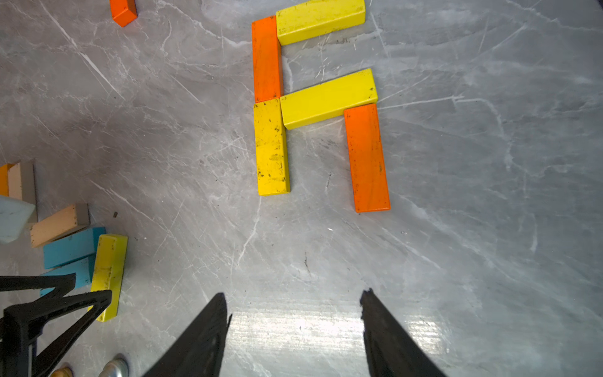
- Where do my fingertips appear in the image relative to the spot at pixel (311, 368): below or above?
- Above
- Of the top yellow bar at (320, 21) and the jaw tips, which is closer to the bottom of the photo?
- The jaw tips
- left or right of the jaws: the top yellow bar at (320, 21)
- Right
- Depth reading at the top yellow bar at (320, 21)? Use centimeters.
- About 21.3 centimetres
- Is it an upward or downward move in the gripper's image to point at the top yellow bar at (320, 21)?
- Up
